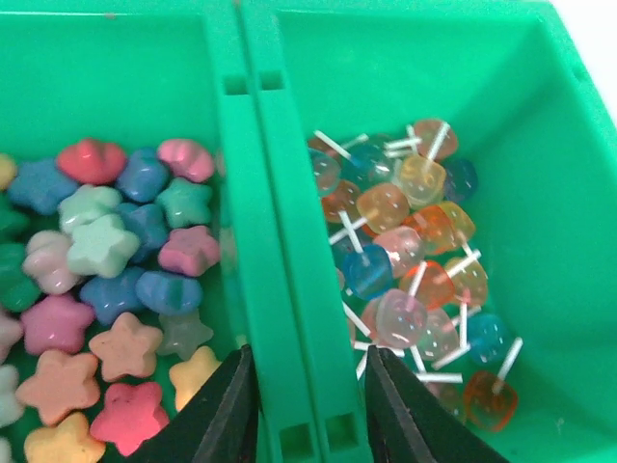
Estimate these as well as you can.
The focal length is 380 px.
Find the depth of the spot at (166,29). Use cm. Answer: 12.3
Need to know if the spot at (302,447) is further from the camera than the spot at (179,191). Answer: No.
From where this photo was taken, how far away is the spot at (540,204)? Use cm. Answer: 17.1
